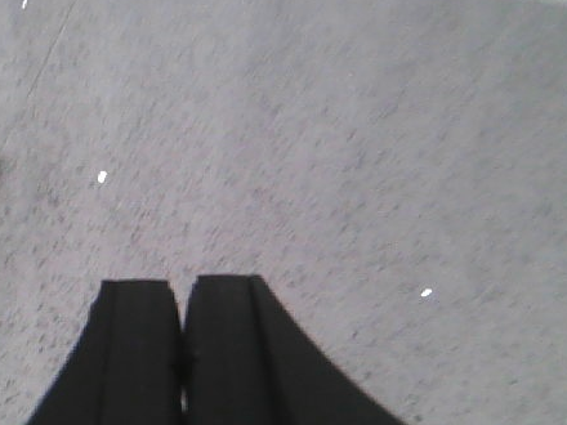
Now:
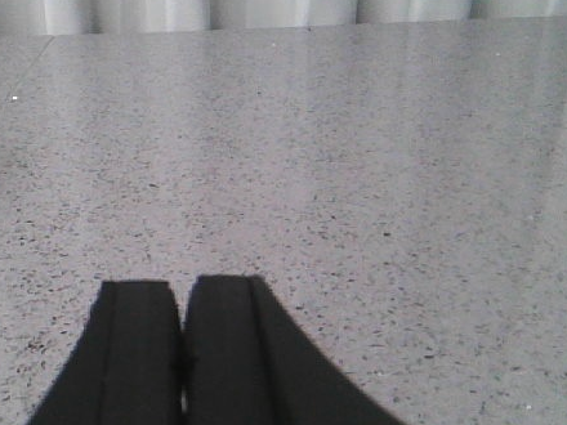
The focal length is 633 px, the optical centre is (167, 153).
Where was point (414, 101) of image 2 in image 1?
[494, 167]
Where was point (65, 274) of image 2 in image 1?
hidden
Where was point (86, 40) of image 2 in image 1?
out of view
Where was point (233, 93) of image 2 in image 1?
[297, 104]
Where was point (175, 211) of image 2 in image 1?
hidden
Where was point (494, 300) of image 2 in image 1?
out of view
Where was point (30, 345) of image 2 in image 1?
out of view
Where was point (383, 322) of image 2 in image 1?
out of view
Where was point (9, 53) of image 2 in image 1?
out of view
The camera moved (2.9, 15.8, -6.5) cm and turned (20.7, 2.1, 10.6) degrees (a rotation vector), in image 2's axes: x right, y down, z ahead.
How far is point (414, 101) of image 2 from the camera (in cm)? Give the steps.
Same point in image 1: (494, 167)
Lens distortion: small
With the camera's turn undone = (494, 167) rotated by (-20.7, -2.1, -10.6) degrees = (502, 341)
Parallax in y = 341 − 101 = 240 px
Pixels from centre = 341 − 153 = 188 px
Depth = (focal length × move down − pixels from centre × move ahead) / parallax = (633 × 15.8 − 188 × (-6.5)) / 240 = (10001.4 − (-1222)) / 240 = 11223.4 / 240 = 46.8 cm
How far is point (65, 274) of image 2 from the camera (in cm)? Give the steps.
Same point in image 1: hidden, so can't triangulate
Estimated depth ≈ 28.6 cm
